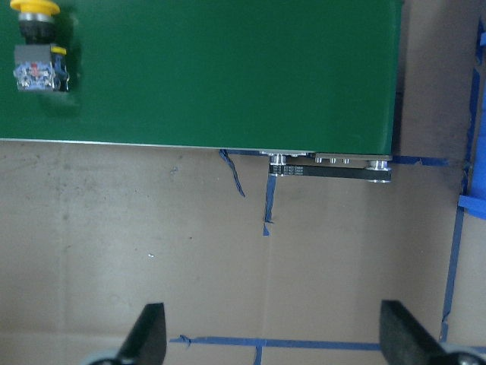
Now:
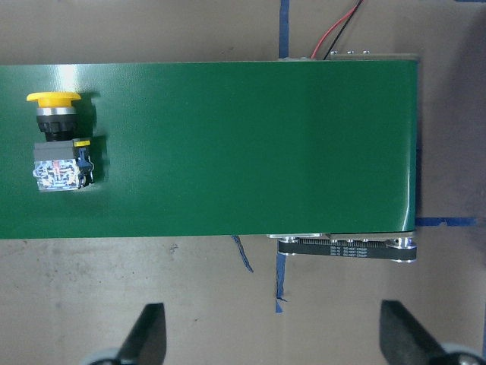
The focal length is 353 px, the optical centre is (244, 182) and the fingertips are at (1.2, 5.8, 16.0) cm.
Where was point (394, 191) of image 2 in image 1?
[375, 113]
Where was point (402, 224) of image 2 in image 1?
[380, 146]
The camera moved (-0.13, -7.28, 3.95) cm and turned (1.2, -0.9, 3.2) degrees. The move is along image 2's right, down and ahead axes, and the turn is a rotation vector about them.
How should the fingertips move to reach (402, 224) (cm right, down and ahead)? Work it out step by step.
Match in image 1: (380, 146)
Lens distortion: small
Without the rotation = (380, 146) rotated by (-1.2, 0.9, -3.2) degrees = (384, 146)
Shift in y = 146 - 224 = -78 px
Pixels from centre = 146 - 182 = -36 px
Depth = (focal length · move down - pixels from centre · move ahead) / shift = (353 · (-7.28) - (-36) · 3.95) / (-78) = (-2569.84 - (-142.2)) / (-78) = -2427.64 / (-78) = 31.1 cm
Right of the camera = (x - centre x) · depth / focal length = (402 - 244) · 31.1 / 353 = 13.9 cm
Down from the camera = (y - centre y) · depth / focal length = (224 - 182) · 31.1 / 353 = 3.7 cm
Offset = (right, down, depth) - fingertips = (13.9, 3.7, 31.1) - (1.2, 5.8, 16.0) = (12.7, -2.1, 15.1) cm
Would closing now pinch that exact spot? no
